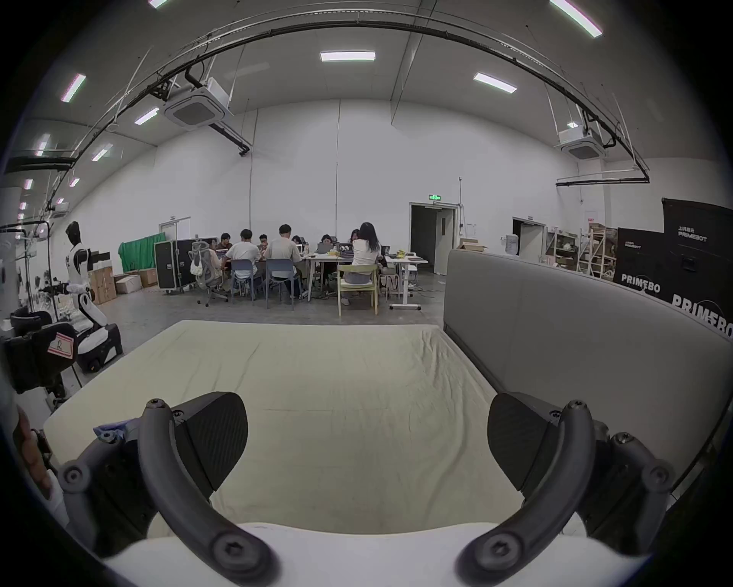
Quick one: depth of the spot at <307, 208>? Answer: 5.67 metres
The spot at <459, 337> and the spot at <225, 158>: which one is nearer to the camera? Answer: The spot at <459, 337>
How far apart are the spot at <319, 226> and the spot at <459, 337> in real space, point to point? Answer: 5.48 metres
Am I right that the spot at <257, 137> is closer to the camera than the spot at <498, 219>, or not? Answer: Yes
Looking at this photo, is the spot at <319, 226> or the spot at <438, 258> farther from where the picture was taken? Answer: The spot at <438, 258>
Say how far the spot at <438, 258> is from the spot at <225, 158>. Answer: 7.75 metres
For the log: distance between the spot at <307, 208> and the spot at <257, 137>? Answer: 2.99 metres
